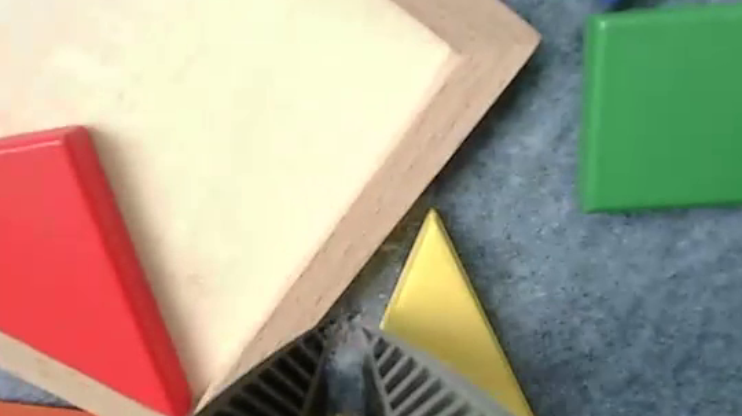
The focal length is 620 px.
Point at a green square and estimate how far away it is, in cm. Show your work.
Position in the image: (687, 105)
Endpoints: (694, 4), (694, 206)
Apparent size = 206 − 4 = 202 px
Real size ≈ 3.5 cm
Depth = focal length × real size ÷ apparent size = 620 × 3.5 ÷ 202 = 10.7 cm
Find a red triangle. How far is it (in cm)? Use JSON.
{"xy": [57, 257], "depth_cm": 12.2}
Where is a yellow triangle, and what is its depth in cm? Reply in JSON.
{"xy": [440, 310], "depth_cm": 12.8}
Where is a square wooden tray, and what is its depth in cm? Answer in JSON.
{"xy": [467, 65], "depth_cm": 10.7}
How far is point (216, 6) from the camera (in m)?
0.107
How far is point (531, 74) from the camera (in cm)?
11.3
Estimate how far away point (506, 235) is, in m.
0.127
